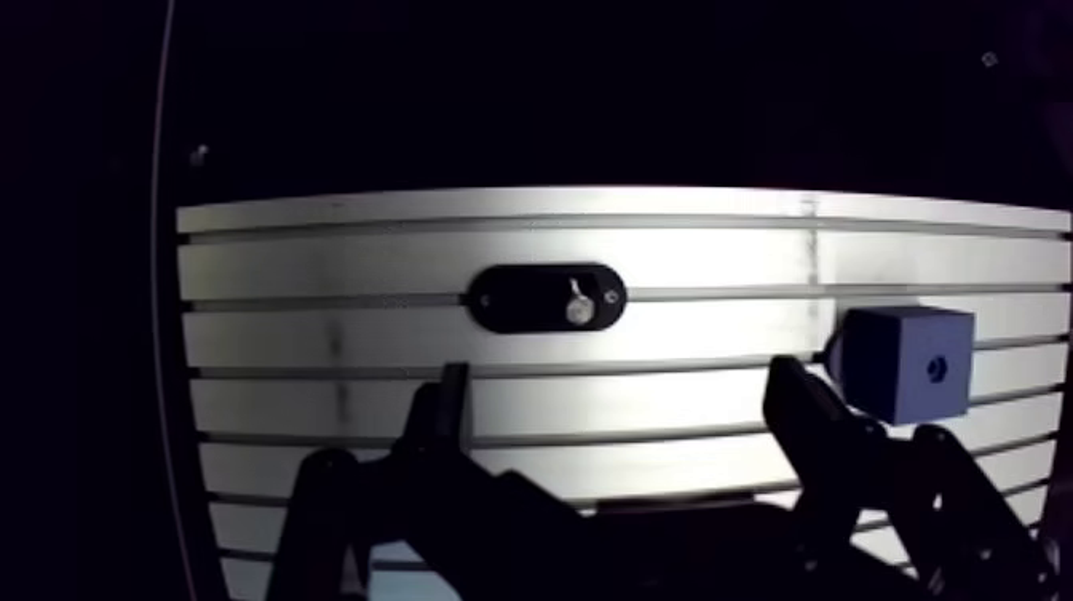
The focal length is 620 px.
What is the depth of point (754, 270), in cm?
41.3
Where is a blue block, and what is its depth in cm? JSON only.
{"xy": [907, 363], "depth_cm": 35.0}
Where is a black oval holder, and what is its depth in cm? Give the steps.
Pixel: (511, 299)
Endpoints: (462, 298), (626, 298)
Apparent span = 626 - 462 = 164 px
True span: about 10.9 cm
Distance from the camera = focal length * true span / apparent span = 620 * 10.9 / 164 = 41.2 cm
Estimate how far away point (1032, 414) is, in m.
0.429
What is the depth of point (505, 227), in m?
0.413
